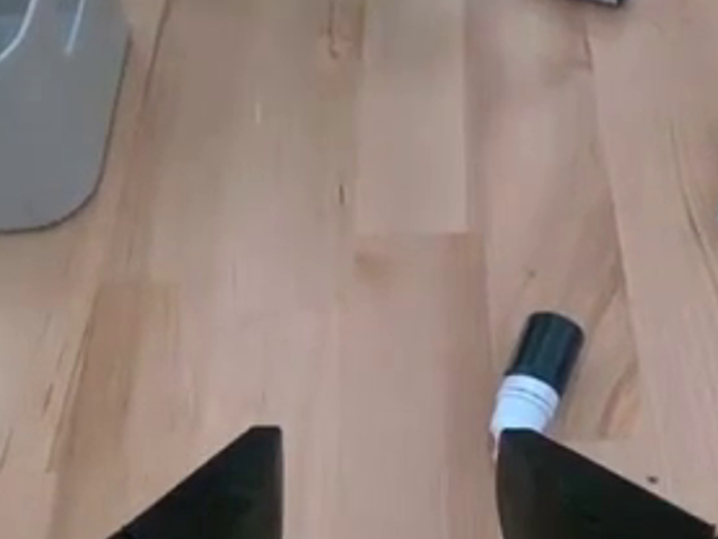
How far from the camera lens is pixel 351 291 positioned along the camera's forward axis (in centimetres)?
29.4

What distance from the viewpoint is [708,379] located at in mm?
266

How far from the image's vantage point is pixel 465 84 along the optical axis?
0.34 metres

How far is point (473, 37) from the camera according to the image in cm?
36.0

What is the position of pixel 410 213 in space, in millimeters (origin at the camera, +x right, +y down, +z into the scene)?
(18, -20, 311)

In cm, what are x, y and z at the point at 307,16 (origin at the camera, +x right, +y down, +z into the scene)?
(-2.3, -11.1, 37.6)

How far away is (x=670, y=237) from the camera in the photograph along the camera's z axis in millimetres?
297

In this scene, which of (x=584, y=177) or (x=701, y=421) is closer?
(x=701, y=421)

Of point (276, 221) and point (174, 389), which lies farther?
point (276, 221)

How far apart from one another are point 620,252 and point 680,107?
7.3 cm

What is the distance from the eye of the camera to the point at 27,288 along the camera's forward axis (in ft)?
1.00

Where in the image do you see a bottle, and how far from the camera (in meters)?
(537, 371), 0.254 meters

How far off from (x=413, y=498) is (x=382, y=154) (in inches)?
5.42

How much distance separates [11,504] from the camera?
0.846 feet

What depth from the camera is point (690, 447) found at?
254mm

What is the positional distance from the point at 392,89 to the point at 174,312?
12.9 cm

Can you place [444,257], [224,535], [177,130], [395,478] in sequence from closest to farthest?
1. [224,535]
2. [395,478]
3. [444,257]
4. [177,130]

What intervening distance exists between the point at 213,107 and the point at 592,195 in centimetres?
15.5
